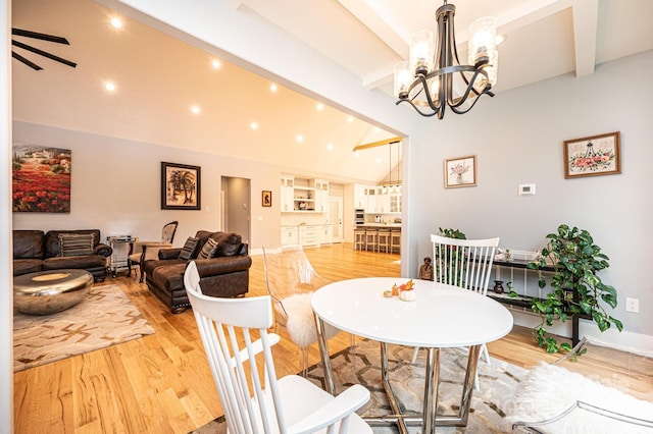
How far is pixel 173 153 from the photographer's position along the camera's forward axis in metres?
5.71

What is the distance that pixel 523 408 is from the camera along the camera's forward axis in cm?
101

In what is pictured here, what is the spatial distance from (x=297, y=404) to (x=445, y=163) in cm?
329

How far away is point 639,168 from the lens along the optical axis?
2.18 metres

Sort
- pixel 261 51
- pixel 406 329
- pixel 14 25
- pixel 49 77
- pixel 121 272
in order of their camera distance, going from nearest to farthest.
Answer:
pixel 406 329 → pixel 261 51 → pixel 14 25 → pixel 49 77 → pixel 121 272

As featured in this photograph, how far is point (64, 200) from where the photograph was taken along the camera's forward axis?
4.50 m

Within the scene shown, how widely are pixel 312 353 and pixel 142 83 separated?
5169 millimetres

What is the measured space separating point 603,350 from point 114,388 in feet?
9.31

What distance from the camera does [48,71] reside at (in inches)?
150

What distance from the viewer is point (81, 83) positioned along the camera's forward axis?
4078mm

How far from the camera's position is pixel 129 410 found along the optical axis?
4.92 ft

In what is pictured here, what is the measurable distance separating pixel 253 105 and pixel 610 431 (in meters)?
6.13

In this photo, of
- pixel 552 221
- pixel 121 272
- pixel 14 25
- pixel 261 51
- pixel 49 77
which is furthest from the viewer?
pixel 121 272

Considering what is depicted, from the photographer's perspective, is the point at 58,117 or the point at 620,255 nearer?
the point at 620,255

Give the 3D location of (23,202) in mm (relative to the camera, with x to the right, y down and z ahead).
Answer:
(-5056, -247, 4191)

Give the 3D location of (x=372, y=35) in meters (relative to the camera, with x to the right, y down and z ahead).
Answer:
(0.40, -1.57, 2.16)

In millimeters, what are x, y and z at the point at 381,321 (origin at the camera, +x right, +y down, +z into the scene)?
(238, 456, 1094)

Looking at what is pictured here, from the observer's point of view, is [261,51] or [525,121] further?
[525,121]

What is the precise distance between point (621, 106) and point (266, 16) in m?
3.17

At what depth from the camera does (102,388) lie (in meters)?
1.68

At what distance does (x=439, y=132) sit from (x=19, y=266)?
237 inches

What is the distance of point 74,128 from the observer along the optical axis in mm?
4586

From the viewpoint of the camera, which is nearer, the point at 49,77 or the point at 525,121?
the point at 525,121
